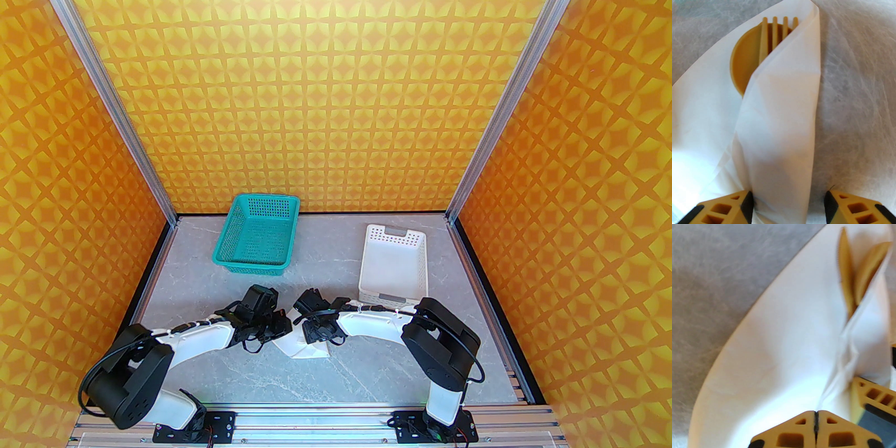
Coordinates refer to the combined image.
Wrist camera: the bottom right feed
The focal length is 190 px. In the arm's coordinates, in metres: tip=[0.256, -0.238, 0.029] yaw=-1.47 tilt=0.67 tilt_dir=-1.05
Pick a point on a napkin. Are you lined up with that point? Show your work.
Napkin: at (787, 340)
Where the gripper would land if lowered straight down: (780, 391)
Error right in the image ≈ 0.006 m
Error up in the image ≈ 0.032 m
Image right, in the arm's axes = (cos(yaw), sin(yaw)) = (cos(-1.47), sin(-1.47)) = (0.101, -0.995)
Image up, in the arm's axes = (-sin(yaw), cos(yaw)) = (0.995, 0.101)
Move = error right × image right + error up × image up = 0.006 × (0.101, -0.995) + 0.032 × (0.995, 0.101) = (0.032, -0.003) m
Target = tip + move = (0.256, -0.238) + (0.032, -0.003) = (0.288, -0.241) m
Length of the move = √(0.032² + (-0.003)²) = 0.032 m
Lined up (within 0.02 m)? 0.032 ≥ 0.02, so no
